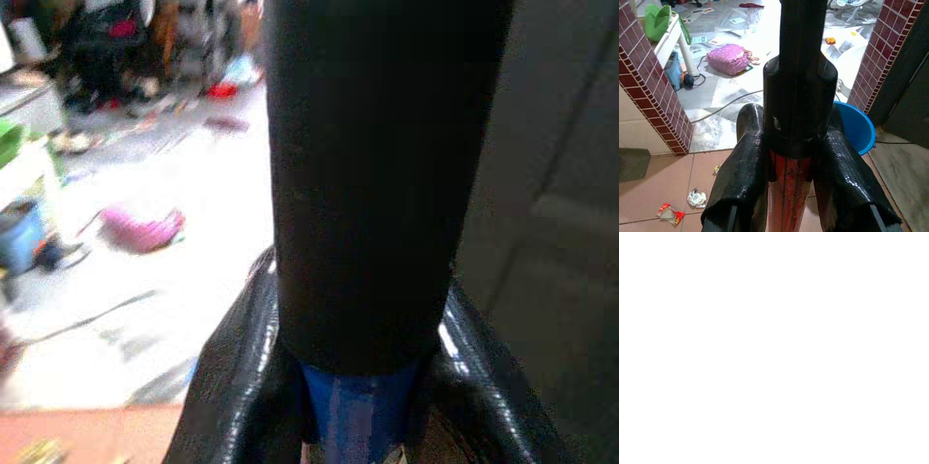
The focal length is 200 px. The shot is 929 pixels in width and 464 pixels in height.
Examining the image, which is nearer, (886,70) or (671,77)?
(886,70)

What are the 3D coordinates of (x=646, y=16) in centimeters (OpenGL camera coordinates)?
(-70.9, 55.0, -107.7)

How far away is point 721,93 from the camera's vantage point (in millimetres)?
1225

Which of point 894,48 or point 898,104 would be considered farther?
point 898,104

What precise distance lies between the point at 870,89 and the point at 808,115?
2.991ft

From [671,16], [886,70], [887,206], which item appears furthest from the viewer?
[671,16]

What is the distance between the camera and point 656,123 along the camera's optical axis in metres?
0.784

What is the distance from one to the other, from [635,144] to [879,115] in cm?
113.3

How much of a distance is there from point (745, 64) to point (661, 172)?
0.819m

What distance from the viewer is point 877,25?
0.769 metres

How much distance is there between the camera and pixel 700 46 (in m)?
1.630

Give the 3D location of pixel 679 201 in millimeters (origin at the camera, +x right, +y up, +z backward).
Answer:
(-387, -347, -794)

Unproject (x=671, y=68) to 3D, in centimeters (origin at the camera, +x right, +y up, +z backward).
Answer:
(-61.5, 28.1, -116.8)

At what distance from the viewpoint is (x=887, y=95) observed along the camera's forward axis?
2.800 ft

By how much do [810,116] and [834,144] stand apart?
0.63 inches

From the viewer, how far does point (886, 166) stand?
87.2cm

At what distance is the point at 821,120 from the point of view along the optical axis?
2.49 inches

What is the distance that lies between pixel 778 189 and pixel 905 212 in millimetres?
903

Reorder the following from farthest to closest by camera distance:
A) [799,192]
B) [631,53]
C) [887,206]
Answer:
[631,53] > [799,192] > [887,206]

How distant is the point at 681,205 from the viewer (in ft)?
2.570

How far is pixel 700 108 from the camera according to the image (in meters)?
1.148

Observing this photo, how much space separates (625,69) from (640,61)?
0.219 feet
